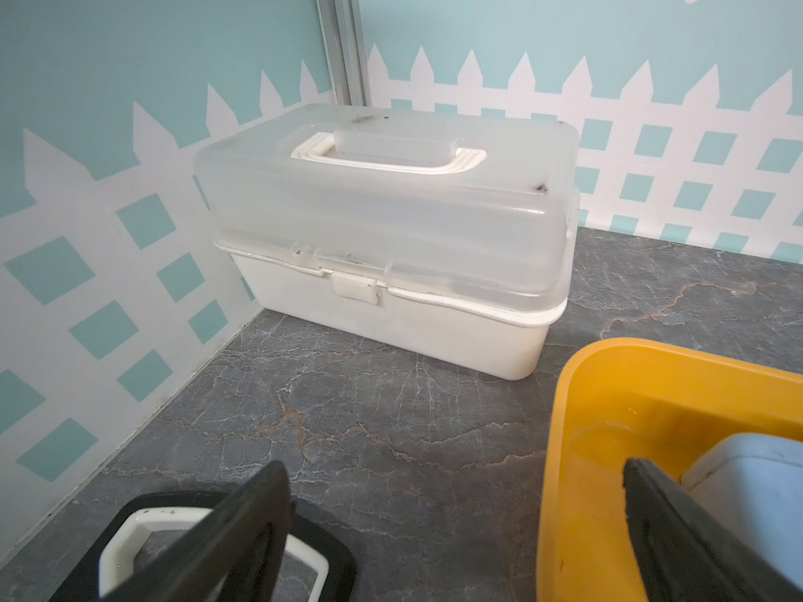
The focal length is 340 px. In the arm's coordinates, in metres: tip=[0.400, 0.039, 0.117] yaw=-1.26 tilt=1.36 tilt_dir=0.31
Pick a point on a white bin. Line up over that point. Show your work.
White bin: pixel (396, 224)
Spot straight below the gripper: (451, 584)
Offset right in the image ≈ -0.031 m
Offset up in the image ≈ 0.125 m
Image right, in the arm's axes = (cos(yaw), sin(yaw)) = (cos(-1.26), sin(-1.26)) = (0.306, -0.952)
Image up, in the arm's axes = (-sin(yaw), cos(yaw)) = (0.952, 0.306)
Move = offset right × image right + offset up × image up = -0.031 × (0.306, -0.952) + 0.125 × (0.952, 0.306) = (0.110, 0.068) m
New position = tip + move = (0.400, 0.039) + (0.110, 0.068) = (0.510, 0.107) m
Distance to move = √(0.110² + 0.068²) = 0.129 m
Lined up to begin with (within 0.02 m)? 0.129 ≥ 0.02, so no
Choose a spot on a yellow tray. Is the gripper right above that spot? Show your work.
Yellow tray: pixel (650, 400)
Spot straight below the gripper: (451, 584)
Offset right in the image ≈ 0.119 m
Offset up in the image ≈ 0.075 m
Image right, in the arm's axes = (cos(yaw), sin(yaw)) = (cos(-1.26), sin(-1.26)) = (0.306, -0.952)
Image up, in the arm's axes = (-sin(yaw), cos(yaw)) = (0.952, 0.306)
Move = offset right × image right + offset up × image up = 0.119 × (0.306, -0.952) + 0.075 × (0.952, 0.306) = (0.108, -0.090) m
New position = tip + move = (0.400, 0.039) + (0.108, -0.090) = (0.508, -0.051) m
Distance to move = √(0.108² + (-0.090)²) = 0.141 m
Lined up (within 0.02 m)? 0.141 ≥ 0.02, so no
